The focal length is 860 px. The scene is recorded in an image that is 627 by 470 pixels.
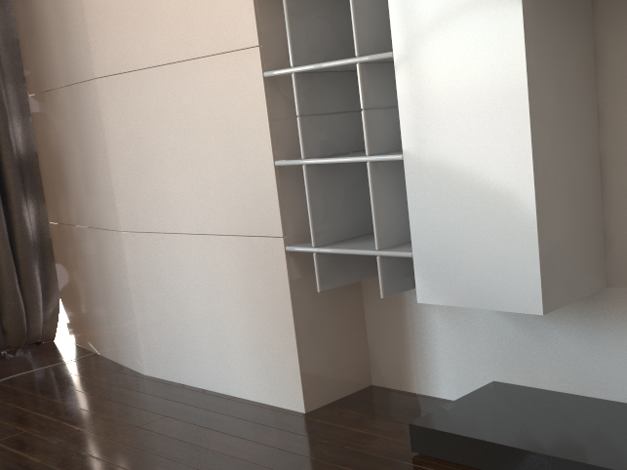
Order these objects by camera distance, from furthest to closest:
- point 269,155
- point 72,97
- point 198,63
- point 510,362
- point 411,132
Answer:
point 72,97
point 198,63
point 269,155
point 510,362
point 411,132

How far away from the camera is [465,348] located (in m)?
3.18

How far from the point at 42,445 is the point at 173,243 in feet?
3.21

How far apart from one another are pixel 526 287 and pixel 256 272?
1264 millimetres

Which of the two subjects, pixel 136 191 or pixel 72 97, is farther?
pixel 72 97

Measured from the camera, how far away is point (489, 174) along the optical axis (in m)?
2.50

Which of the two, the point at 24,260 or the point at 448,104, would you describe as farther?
the point at 24,260

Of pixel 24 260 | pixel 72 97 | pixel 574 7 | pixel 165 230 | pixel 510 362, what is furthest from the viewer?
pixel 24 260

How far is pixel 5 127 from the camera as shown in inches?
188

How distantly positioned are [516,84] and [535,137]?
6.3 inches

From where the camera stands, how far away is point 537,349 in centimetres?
294

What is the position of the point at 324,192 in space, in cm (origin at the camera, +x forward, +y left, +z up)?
(316, -4, 15)

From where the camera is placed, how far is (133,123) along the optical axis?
12.7 feet

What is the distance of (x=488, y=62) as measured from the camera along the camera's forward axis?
2444 mm

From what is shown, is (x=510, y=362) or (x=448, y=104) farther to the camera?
(x=510, y=362)

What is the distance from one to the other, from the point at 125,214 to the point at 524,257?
2.17 m

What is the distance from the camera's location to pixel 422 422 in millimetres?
2779

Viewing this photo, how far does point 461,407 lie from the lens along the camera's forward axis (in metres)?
2.88

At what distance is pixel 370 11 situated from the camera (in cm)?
284

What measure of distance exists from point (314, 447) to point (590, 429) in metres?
0.97

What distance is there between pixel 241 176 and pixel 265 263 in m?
0.35

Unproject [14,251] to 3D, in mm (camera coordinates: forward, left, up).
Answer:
(4894, 1619, -94)

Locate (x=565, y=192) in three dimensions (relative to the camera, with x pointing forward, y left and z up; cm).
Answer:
(250, -75, 13)
